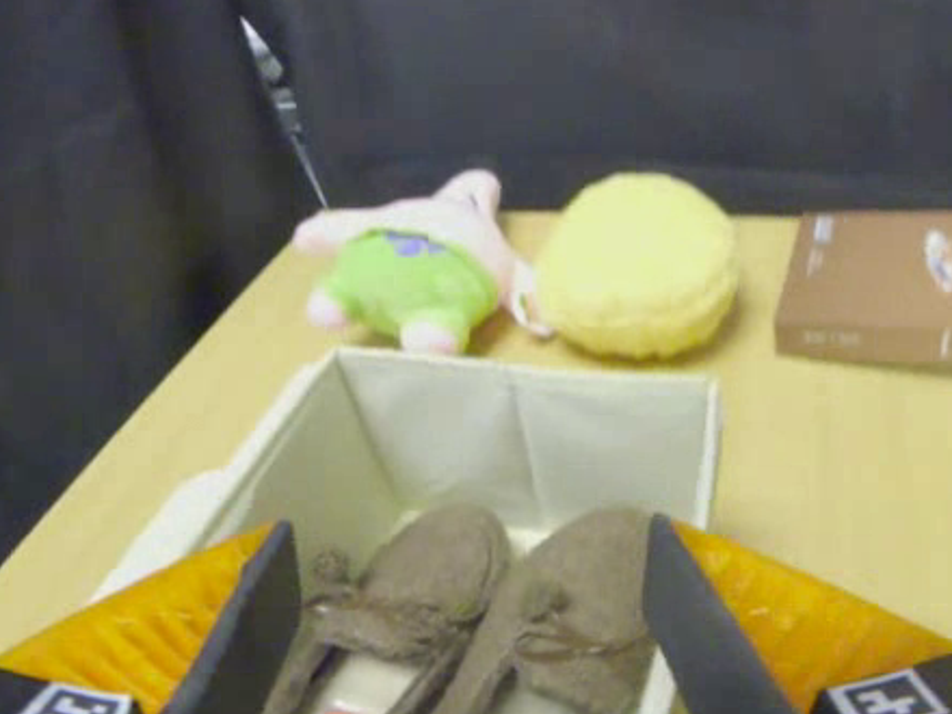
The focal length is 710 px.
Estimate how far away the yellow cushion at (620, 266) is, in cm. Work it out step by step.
Physical span: about 14.8 cm
Edges: (535, 266), (736, 266)
Apparent span = 736 - 535 = 201 px
Distance from the camera = focal length * physical span / apparent span = 710 * 14.8 / 201 = 52.3 cm
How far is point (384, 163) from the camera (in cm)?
101.7
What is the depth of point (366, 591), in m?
0.34
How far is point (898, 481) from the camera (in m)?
0.38
